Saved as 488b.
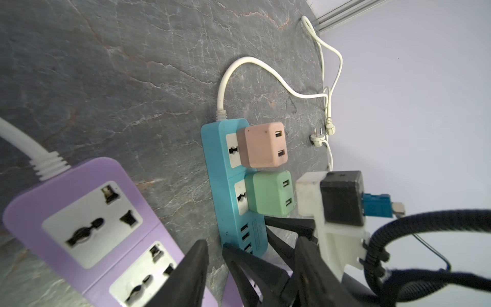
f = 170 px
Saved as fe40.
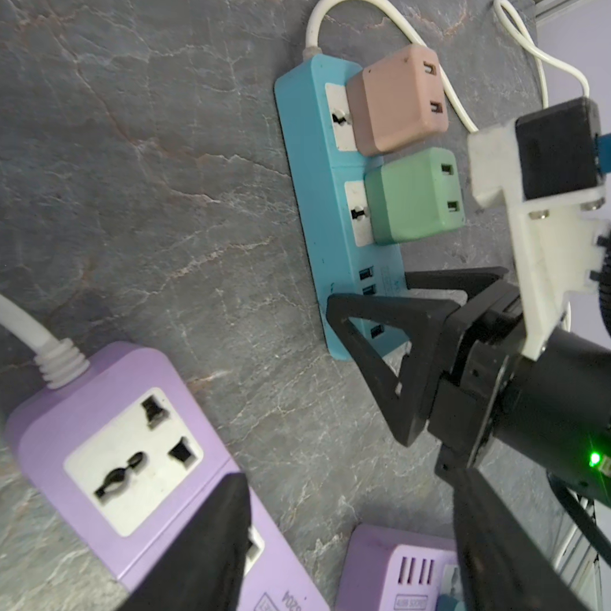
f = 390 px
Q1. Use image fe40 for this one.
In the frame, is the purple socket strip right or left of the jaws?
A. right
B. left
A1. B

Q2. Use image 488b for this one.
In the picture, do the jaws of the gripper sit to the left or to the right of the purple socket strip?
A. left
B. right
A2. B

